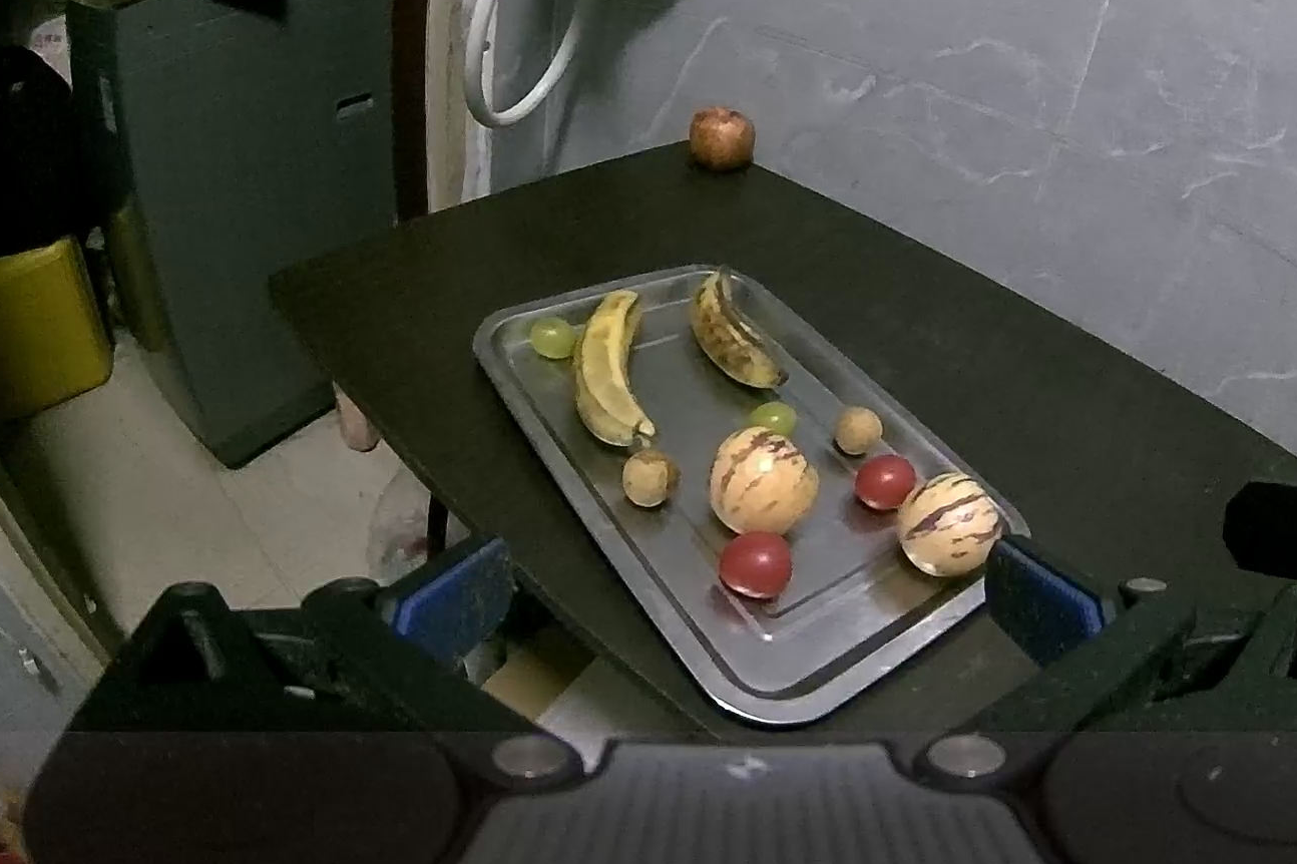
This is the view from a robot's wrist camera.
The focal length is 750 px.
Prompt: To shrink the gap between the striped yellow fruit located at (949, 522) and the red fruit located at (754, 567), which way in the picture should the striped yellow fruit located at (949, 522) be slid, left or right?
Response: Left

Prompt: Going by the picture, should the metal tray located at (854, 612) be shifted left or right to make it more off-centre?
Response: Right

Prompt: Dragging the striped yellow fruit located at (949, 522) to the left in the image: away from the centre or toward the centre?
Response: Toward the centre

